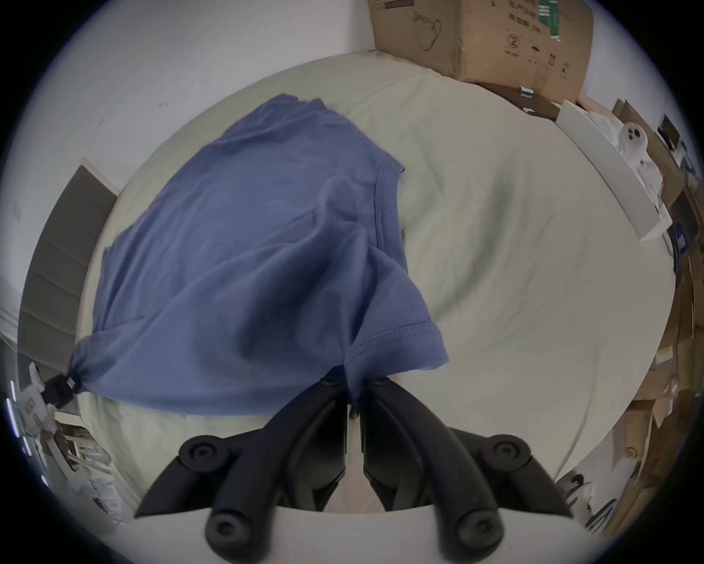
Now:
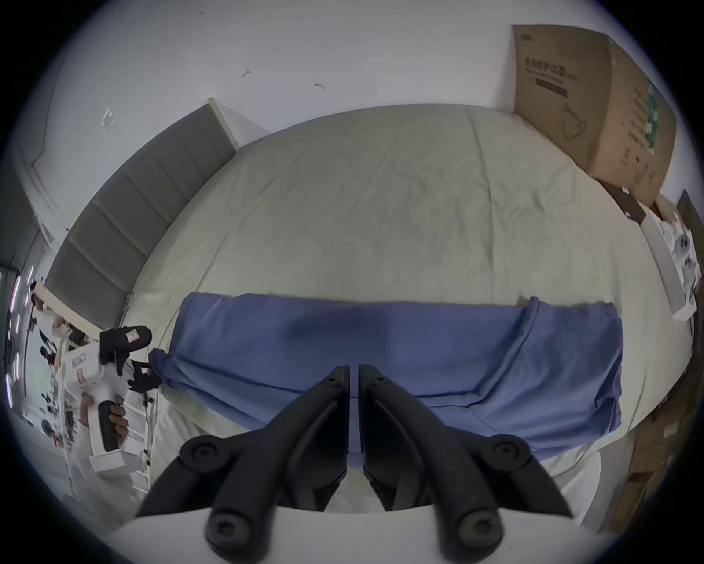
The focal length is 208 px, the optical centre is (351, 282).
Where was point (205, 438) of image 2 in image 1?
on the gripper
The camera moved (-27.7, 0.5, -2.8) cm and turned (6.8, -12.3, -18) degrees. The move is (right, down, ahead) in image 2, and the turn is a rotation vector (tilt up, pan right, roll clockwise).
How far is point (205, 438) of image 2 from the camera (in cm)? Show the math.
Match in image 1: it moves with the camera, so can't triangulate
Estimated depth ~ 4.5 cm
